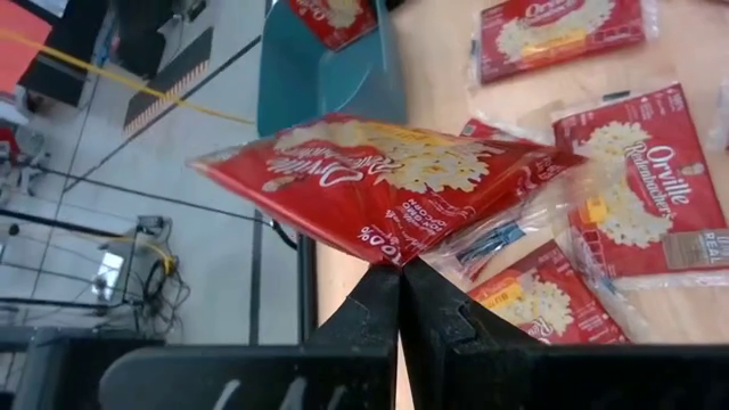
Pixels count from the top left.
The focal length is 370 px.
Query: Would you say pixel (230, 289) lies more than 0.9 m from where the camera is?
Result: yes
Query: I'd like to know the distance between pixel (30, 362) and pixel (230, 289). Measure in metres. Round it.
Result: 1.0
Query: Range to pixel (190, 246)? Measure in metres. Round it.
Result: 2.2
